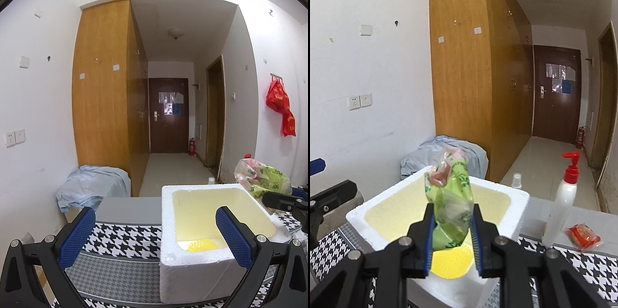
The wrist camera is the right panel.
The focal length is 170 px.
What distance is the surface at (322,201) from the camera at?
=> 0.10 m
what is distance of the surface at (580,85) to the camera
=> 2.70 m
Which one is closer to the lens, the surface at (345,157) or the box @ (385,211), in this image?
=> The box @ (385,211)
